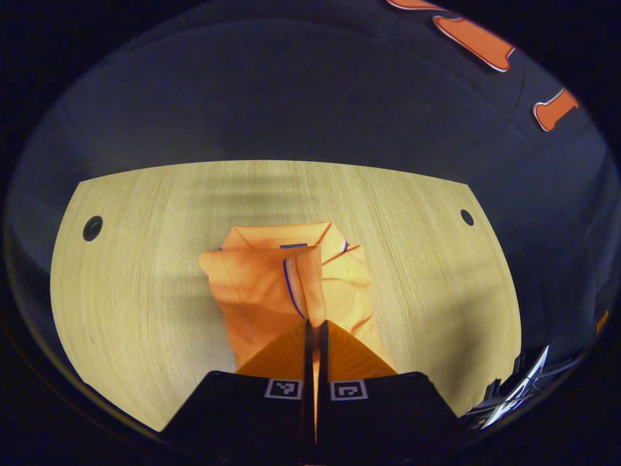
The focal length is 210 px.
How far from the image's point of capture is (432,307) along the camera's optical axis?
0.929 ft

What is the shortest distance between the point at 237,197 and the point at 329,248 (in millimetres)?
178

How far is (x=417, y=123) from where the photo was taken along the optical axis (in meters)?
0.297

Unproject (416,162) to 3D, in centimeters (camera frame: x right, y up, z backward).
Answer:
(24.5, 18.8, -41.3)

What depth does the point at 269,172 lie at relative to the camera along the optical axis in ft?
1.199

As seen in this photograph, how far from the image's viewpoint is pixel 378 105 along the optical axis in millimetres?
260

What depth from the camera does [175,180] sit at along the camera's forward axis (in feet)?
1.051

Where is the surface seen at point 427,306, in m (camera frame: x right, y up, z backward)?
(0.194, -0.137, -0.283)

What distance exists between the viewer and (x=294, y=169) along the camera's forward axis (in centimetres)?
38.0

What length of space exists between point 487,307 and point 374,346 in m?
0.295

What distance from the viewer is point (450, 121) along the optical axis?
11.13 inches

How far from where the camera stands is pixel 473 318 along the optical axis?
28.0cm

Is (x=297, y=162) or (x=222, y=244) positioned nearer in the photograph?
(x=222, y=244)

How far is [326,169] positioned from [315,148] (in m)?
0.060

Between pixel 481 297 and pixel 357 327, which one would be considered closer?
pixel 357 327

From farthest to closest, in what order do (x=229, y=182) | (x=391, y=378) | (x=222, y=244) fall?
1. (x=229, y=182)
2. (x=222, y=244)
3. (x=391, y=378)

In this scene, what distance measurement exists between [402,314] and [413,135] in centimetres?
36.9

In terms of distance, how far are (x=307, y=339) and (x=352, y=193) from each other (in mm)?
324

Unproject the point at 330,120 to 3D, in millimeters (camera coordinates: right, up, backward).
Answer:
(30, 207, -287)

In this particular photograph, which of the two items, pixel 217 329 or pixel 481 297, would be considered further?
pixel 481 297

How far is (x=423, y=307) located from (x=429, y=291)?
3.4 centimetres

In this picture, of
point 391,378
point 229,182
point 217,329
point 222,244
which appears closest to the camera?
point 391,378

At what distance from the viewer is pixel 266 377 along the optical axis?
0.074 meters
